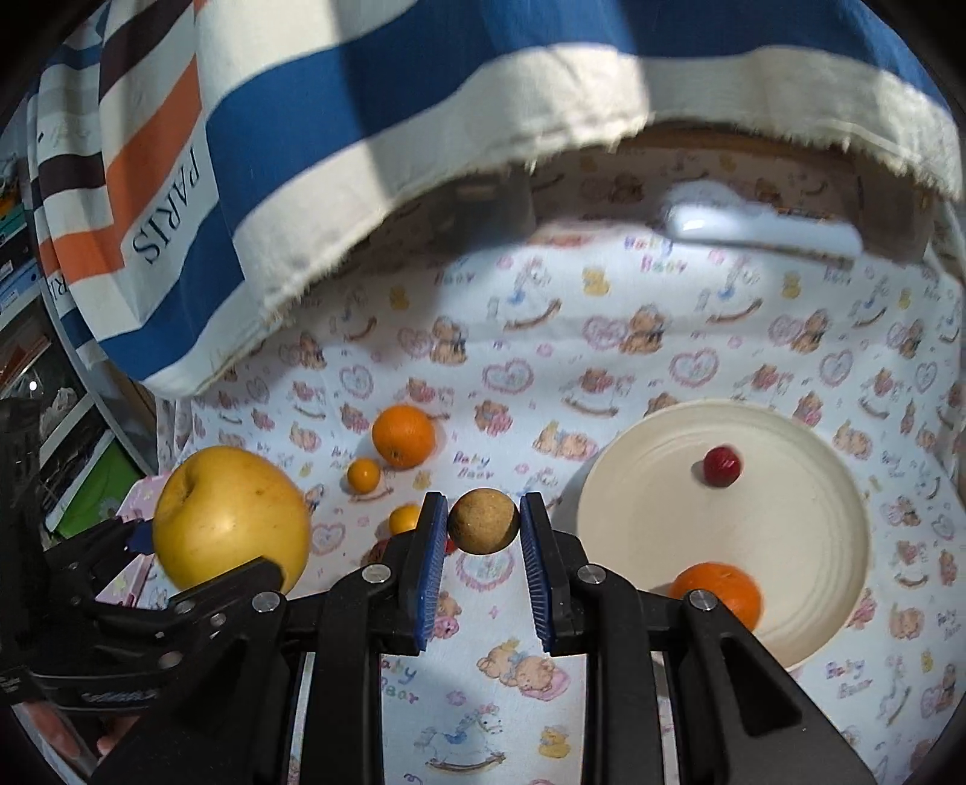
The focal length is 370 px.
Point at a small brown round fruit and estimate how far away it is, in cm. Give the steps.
Pixel: (484, 519)
Edge pixels: (483, 488), (483, 554)
Span in pixels = 554 - 488 = 66 px
True span ≈ 2.2 cm
Distance from the camera = focal length * true span / span in pixels = 370 * 2.2 / 66 = 12.3 cm
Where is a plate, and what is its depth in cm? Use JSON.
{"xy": [793, 522], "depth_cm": 16.5}
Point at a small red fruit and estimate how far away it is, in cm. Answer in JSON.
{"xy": [722, 464], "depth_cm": 20.0}
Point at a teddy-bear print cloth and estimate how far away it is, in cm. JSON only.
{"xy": [535, 347], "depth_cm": 24.2}
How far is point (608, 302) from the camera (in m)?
0.209
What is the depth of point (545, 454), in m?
0.280
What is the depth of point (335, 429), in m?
0.346
